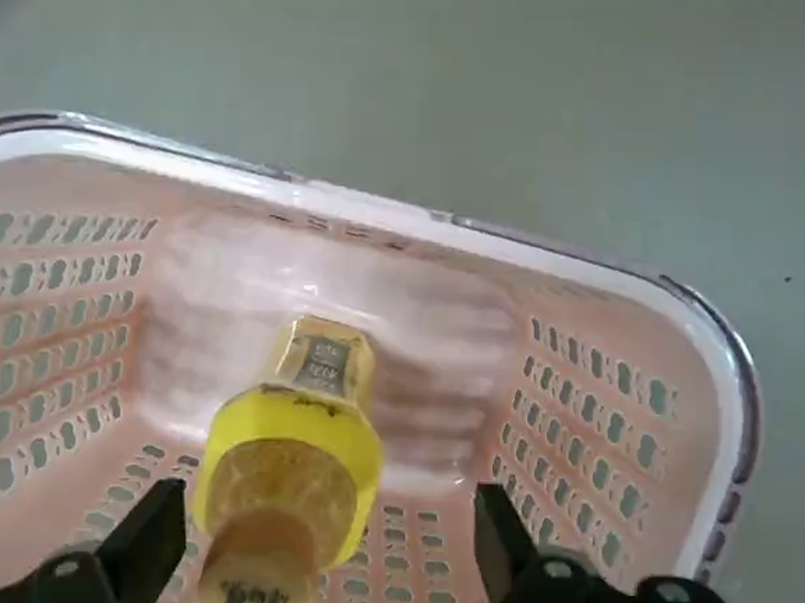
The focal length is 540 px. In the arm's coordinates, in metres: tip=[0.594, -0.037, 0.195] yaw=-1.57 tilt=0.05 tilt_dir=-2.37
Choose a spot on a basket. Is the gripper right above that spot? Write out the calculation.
Basket: pixel (109, 272)
Going straight down, the gripper lands at: (333, 484)
Error right in the image ≈ -0.123 m
Error up in the image ≈ 0.054 m
Image right, in the arm's axes = (cos(yaw), sin(yaw)) = (cos(-1.57), sin(-1.57)) = (0.001, -1.000)
Image up, in the arm's axes = (-sin(yaw), cos(yaw)) = (1.000, 0.001)
Move = error right × image right + error up × image up = -0.123 × (0.001, -1.000) + 0.054 × (1.000, 0.001) = (0.054, 0.123) m
Goal = tip + move = (0.594, -0.037) + (0.054, 0.123) = (0.648, 0.086) m
Length of the move = √(0.054² + 0.123²) = 0.134 m
Lined up (within 0.02 m)? 0.134 ≥ 0.02, so no
